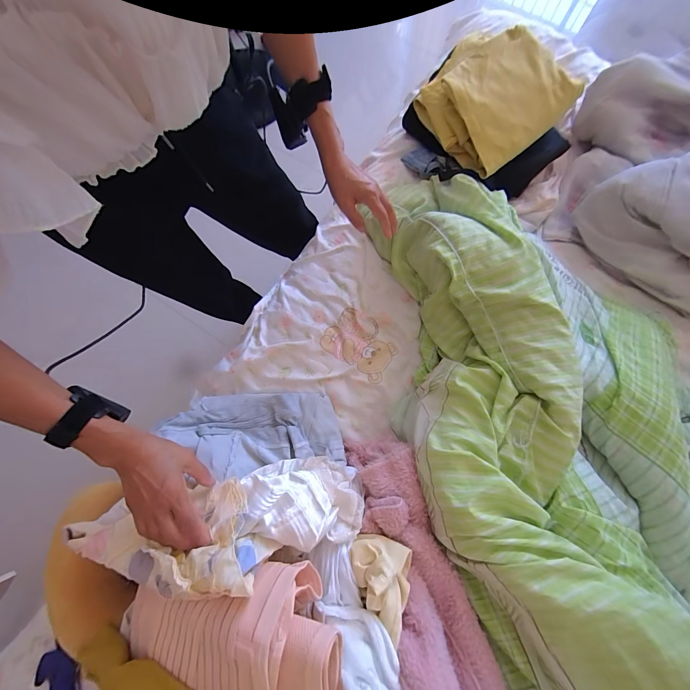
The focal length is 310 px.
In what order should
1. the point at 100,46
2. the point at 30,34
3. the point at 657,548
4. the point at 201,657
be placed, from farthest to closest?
the point at 657,548 > the point at 201,657 > the point at 100,46 > the point at 30,34

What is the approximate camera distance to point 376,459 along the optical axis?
1.648 feet

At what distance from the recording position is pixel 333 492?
1.464 ft

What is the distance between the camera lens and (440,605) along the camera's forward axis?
422 millimetres

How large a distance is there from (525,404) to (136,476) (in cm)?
51.8

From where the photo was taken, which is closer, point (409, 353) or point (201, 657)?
point (201, 657)

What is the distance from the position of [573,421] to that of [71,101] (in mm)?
609

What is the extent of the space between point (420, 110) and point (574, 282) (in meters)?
0.456

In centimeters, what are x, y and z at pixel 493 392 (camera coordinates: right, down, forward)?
(22.8, 7.3, 47.2)

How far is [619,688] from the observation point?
335 mm

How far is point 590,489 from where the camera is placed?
0.448m

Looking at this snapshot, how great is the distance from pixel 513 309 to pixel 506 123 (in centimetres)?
35.5

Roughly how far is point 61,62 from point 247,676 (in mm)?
536

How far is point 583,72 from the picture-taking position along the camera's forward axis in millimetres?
731

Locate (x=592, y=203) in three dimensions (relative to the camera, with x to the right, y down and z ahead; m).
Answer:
(0.478, -0.274, 0.595)

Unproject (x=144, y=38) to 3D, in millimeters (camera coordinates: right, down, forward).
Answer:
(-122, -187, 188)

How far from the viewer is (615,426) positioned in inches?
18.51

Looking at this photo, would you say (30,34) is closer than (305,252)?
Yes

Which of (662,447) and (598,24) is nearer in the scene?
(662,447)

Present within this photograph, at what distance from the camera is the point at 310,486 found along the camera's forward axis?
430mm

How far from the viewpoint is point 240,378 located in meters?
0.557

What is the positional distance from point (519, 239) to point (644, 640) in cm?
51.4

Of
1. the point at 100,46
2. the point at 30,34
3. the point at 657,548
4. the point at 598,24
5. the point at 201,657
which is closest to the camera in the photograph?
the point at 30,34
